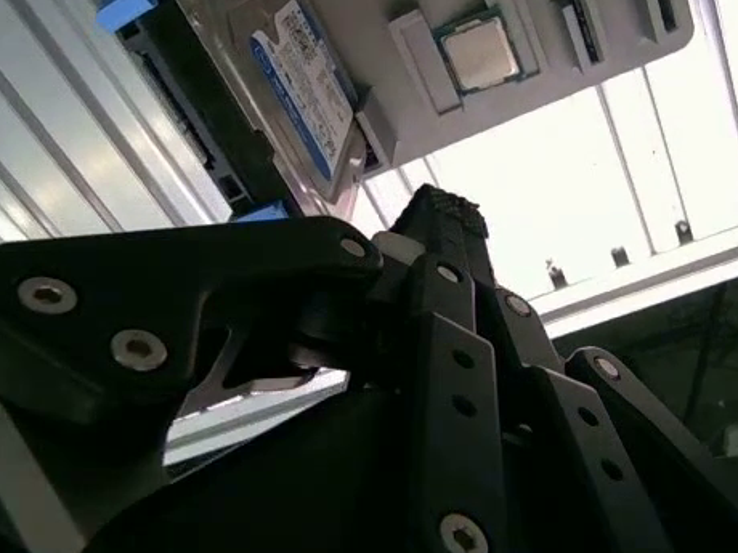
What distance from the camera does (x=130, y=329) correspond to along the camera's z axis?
7.6 centimetres

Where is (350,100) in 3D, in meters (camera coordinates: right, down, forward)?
(-0.009, -0.088, 0.315)

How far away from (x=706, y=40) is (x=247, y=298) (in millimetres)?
317

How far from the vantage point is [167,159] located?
380mm

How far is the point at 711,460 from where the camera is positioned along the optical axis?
10.0 cm

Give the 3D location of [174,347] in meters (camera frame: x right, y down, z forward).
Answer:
(-0.023, 0.008, 0.076)

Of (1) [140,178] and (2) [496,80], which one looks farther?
(1) [140,178]

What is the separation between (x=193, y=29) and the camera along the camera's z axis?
0.18m

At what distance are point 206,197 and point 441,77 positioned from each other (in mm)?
162

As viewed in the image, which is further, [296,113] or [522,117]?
[522,117]

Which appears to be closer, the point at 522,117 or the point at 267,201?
the point at 267,201

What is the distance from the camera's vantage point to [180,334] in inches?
3.09

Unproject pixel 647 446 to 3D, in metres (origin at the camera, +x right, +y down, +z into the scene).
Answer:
(0.046, 0.028, 0.102)

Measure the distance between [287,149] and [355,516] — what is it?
0.533 feet

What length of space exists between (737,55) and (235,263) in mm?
327

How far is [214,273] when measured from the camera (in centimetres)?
9.1

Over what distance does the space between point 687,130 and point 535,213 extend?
95 mm

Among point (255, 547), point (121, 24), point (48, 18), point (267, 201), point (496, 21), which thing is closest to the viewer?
point (255, 547)

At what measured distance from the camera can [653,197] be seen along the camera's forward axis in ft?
1.20

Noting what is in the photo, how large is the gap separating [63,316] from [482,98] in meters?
0.29

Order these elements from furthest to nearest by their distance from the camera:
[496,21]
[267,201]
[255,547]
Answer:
1. [496,21]
2. [267,201]
3. [255,547]

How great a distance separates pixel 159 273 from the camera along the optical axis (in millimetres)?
86

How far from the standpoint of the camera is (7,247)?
78 millimetres
